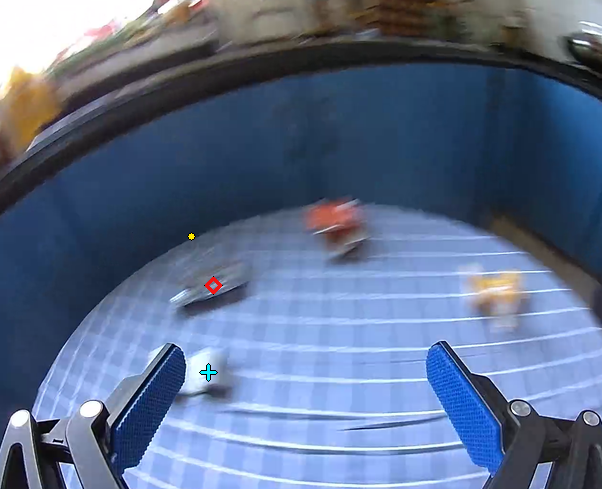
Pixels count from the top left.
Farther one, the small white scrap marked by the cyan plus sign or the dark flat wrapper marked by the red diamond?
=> The dark flat wrapper.
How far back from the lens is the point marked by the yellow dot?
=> About 42.5 cm.
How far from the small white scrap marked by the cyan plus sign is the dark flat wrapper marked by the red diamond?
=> About 9.4 cm.
